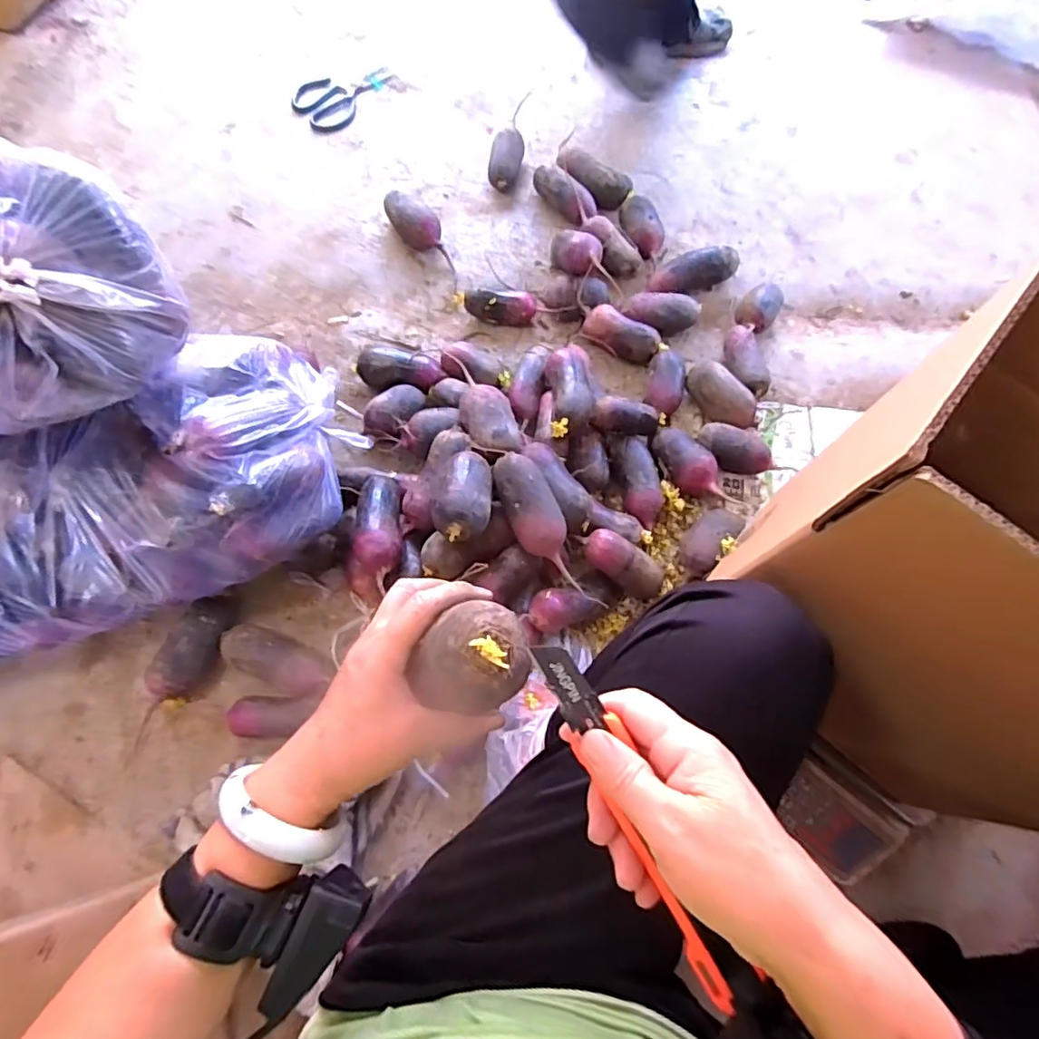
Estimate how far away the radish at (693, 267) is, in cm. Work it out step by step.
Edge pixels: (648, 282), (739, 261)
Actual size across the view ≈ 14.9 cm
Apparent size = √((739 - 648)² + (282 - 261)²) = 93 px
Focal length ≈ 590 px
Depth = focal length × actual size / apparent size = 590 × 14.9 / 93 = 94.5 cm
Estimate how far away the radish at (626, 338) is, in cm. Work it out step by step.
Edge pixels: (585, 315), (655, 354)
Actual size across the view ≈ 12.1 cm
Apparent size = √((655 - 585)² + (354 - 315)²) = 80 px
Depth = focal length × actual size / apparent size = 590 × 12.1 / 80 = 89.2 cm
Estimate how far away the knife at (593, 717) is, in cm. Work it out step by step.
Edge pixels: (546, 645), (734, 1014)
Actual size across the view ≈ 20.0 cm
Apparent size = √((734 - 546)² + (1014 - 645)²) = 414 px
Depth = focal length × actual size / apparent size = 590 × 20.0 / 414 = 28.5 cm
